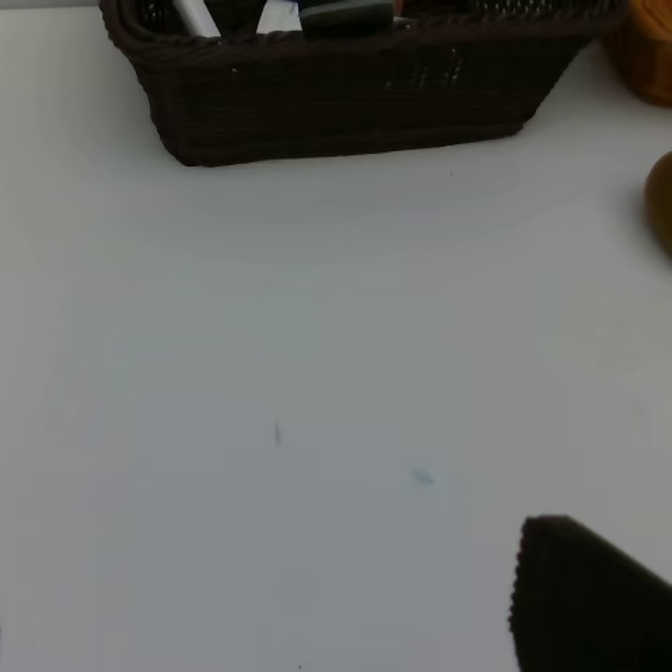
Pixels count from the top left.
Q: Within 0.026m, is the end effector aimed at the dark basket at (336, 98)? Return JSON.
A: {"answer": false}
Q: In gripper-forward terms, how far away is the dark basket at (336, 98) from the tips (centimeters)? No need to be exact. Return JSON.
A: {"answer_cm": 33}
